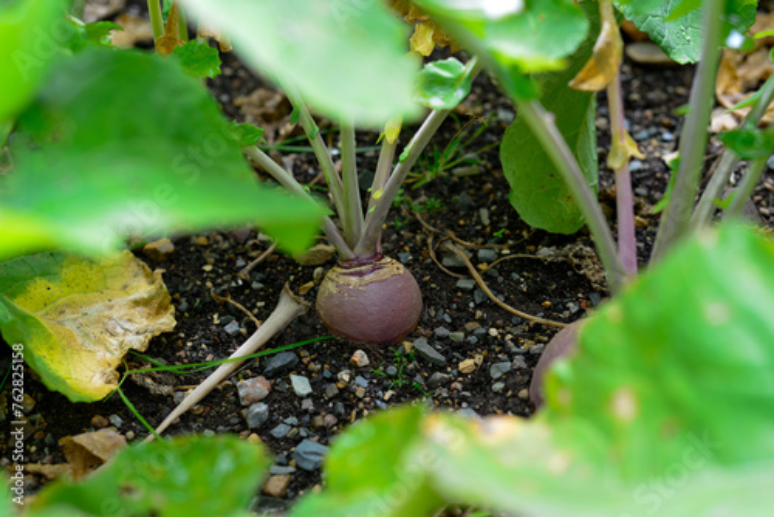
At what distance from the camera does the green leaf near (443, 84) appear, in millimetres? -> 901mm
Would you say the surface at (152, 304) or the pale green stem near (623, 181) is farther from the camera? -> the surface at (152, 304)
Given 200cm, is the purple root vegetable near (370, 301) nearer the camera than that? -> yes
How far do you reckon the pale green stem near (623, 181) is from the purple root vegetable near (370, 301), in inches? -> 10.7in
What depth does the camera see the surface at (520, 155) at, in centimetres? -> 115.2cm
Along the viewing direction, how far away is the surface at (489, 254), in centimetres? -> 121.2cm
